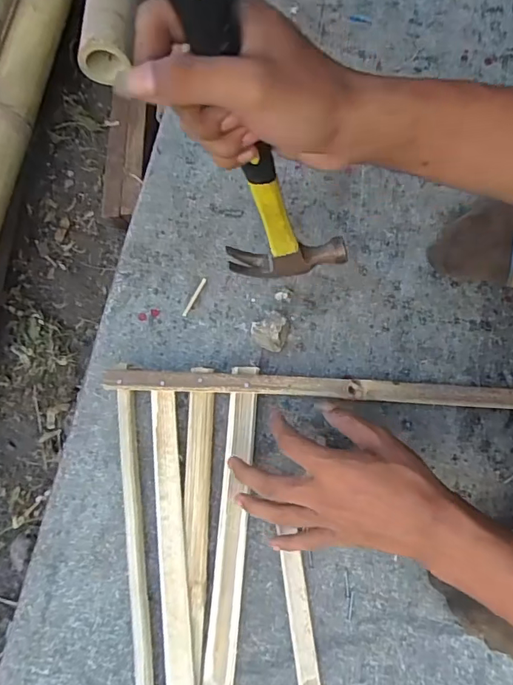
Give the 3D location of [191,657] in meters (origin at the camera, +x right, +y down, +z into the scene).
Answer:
(-0.051, 0.249, 0.392)

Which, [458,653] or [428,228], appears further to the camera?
[428,228]

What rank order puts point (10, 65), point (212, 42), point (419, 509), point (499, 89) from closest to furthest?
point (212, 42) → point (499, 89) → point (419, 509) → point (10, 65)

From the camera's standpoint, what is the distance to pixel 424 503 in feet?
1.058

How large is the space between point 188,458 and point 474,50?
537mm

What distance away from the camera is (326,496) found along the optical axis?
1.146ft

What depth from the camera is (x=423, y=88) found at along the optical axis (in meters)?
0.245

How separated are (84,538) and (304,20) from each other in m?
0.587

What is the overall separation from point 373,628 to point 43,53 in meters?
0.855

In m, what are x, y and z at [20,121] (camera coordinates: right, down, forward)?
(-0.334, -0.312, 0.692)

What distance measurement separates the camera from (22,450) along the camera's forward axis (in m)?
0.711

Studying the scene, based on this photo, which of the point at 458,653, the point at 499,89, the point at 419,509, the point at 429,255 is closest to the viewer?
the point at 499,89

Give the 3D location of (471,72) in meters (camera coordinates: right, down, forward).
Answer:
(0.241, -0.302, 0.532)

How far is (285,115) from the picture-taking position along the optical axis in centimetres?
22.4

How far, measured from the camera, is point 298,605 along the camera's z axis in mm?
407

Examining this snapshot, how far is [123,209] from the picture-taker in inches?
29.53

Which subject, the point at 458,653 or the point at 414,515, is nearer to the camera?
the point at 414,515

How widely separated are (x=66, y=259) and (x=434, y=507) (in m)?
0.669

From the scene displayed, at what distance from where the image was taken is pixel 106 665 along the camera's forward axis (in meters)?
0.404

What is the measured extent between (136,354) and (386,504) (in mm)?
264

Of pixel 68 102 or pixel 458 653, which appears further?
pixel 68 102

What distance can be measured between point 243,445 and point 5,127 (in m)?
0.565

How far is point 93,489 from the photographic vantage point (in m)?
0.438
